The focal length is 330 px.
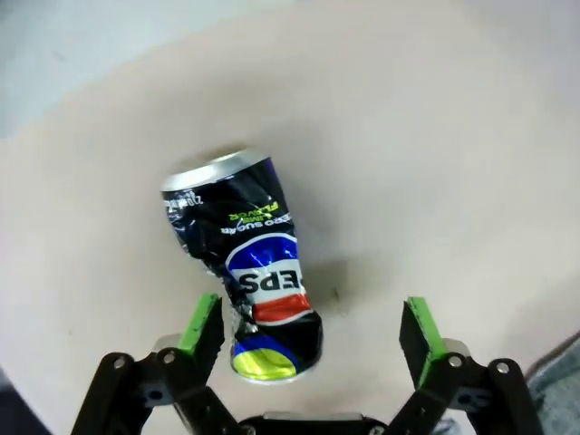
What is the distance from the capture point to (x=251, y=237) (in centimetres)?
12.9

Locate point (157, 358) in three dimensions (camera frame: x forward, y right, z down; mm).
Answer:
(97, -47, 41)

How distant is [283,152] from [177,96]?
0.212 feet

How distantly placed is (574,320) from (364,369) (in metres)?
0.204

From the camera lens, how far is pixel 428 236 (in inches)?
7.17

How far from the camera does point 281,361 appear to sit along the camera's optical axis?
0.433 ft

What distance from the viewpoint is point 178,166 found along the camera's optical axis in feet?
0.546

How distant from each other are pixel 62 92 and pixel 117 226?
0.087m

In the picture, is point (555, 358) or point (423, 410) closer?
point (423, 410)

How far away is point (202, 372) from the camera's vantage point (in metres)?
0.105

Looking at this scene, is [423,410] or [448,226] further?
[448,226]

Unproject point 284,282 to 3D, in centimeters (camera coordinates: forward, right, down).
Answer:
(13.4, -0.5, 2.0)

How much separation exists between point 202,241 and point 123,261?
80 mm

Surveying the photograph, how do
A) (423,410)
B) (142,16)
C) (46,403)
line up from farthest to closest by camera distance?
1. (46,403)
2. (142,16)
3. (423,410)

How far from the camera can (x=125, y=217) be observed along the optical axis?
6.69 inches

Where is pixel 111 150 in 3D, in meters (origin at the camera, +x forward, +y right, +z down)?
(0.161, -0.104, -0.047)

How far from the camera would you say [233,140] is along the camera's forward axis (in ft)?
0.531

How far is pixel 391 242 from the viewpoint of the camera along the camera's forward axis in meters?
0.182

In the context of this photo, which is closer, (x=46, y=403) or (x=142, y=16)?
(x=142, y=16)

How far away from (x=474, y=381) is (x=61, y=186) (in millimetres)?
223

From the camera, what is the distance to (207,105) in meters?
0.157

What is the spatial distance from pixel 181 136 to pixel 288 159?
0.059 metres

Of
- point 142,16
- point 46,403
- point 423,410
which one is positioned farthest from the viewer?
point 46,403
